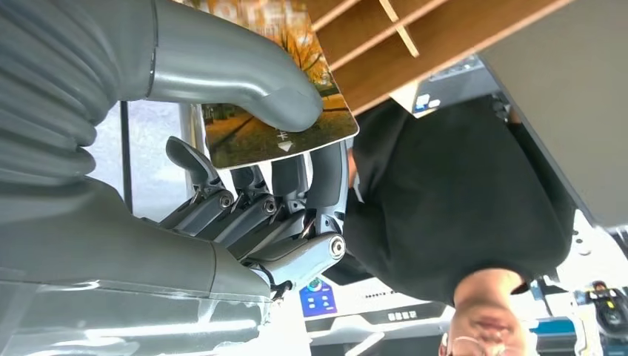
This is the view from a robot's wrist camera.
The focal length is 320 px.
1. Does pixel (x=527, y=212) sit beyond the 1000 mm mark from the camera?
no
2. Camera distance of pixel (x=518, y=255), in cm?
I'd say 54.8 cm.
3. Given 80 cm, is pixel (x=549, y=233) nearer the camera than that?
yes
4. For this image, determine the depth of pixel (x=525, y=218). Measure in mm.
About 555 mm.
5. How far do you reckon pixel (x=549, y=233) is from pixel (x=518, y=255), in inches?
Estimated: 2.6 in.
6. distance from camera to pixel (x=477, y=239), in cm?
Roughly 56.1 cm.
